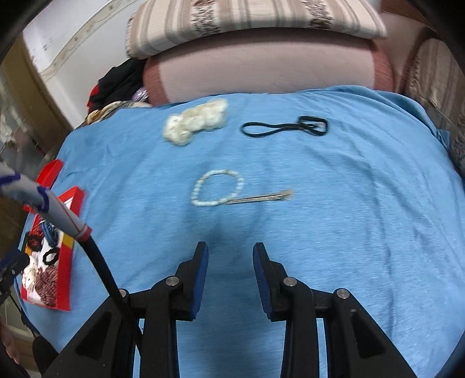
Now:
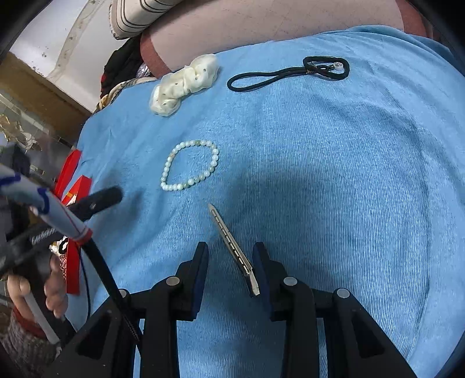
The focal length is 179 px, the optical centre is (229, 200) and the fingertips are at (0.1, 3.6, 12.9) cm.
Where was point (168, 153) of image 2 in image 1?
[196, 177]
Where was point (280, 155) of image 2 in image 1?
[287, 185]
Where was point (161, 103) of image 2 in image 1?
[179, 133]
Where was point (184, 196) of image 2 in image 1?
[216, 211]
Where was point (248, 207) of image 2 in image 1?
[269, 218]
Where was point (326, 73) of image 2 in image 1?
[313, 130]
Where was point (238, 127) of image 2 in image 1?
[254, 164]
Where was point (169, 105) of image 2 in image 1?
[186, 135]
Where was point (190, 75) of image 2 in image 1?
[207, 114]
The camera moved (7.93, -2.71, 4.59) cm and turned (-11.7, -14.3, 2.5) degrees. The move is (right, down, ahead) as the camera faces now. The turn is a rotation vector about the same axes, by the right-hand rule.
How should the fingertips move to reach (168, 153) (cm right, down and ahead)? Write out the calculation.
In image 1: (196, 177)
Lens distortion: small
With the camera's turn undone = (196, 177) rotated by (11.7, 14.3, -2.5) degrees = (239, 139)
Parallax in x = 239 - 168 = 71 px
Pixels from centre = 239 - 229 = 10 px
Depth = (focal length * move right - pixels from centre * move ahead) / parallax = (179 * 7.93 - 10 * 4.59) / 71 = (1419.47 - 45.9) / 71 = 1373.57 / 71 = 19.3 cm
Right of the camera: about -7.1 cm
Down from the camera: about -5.4 cm
From the fingertips = (right, down, depth) - fingertips = (-7.1, -5.4, 19.3) - (0.1, 3.6, 12.9) = (-7.2, -9.0, 6.4) cm
Would the fingertips close on that exact spot? no
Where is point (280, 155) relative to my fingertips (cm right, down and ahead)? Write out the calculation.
In image 1: (287, 185)
Lens distortion: small
With the camera's turn undone = (287, 185) rotated by (11.7, 14.3, -2.5) degrees = (344, 138)
Parallax in x = 344 - 280 = 64 px
Pixels from centre = 344 - 229 = 115 px
Depth = (focal length * move right - pixels from centre * move ahead) / parallax = (179 * 7.93 - 115 * 4.59) / 64 = (1419.47 - 527.85) / 64 = 891.62 / 64 = 13.9 cm
Right of the camera: about 4.2 cm
Down from the camera: about -3.7 cm
From the fingertips = (right, down, depth) - fingertips = (4.2, -3.7, 13.9) - (0.1, 3.6, 12.9) = (4.1, -7.3, 1.0) cm
Would the fingertips close on that exact spot? no
